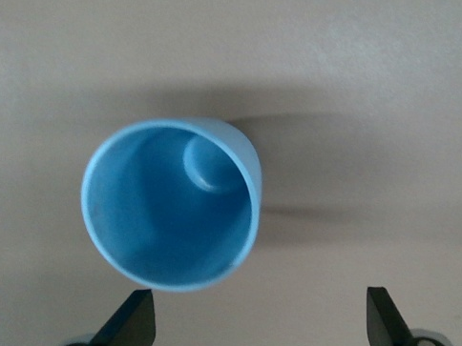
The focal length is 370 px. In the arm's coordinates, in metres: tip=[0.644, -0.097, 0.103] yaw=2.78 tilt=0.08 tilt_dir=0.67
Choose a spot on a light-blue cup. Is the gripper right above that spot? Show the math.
Light-blue cup: at (171, 191)
Where the gripper would land: (274, 215)
Gap right in the picture ≈ -0.067 m
Gap up in the picture ≈ 0.025 m
Picture right, in the arm's axes = (cos(yaw), sin(yaw)) = (cos(2.78), sin(2.78)) = (-0.935, 0.354)
Picture up, in the arm's axes = (-sin(yaw), cos(yaw)) = (-0.354, -0.935)
Move = gap right * picture right + gap up * picture up = -0.067 * (-0.935, 0.354) + 0.025 * (-0.354, -0.935) = (0.054, -0.047) m
Goal = tip + move = (0.644, -0.097) + (0.054, -0.047) = (0.698, -0.144) m
Length of the move = sqrt(0.054^2 + (-0.047)^2) = 0.072 m
Lined up (within 0.02 m)? 0.072 >= 0.02, so no
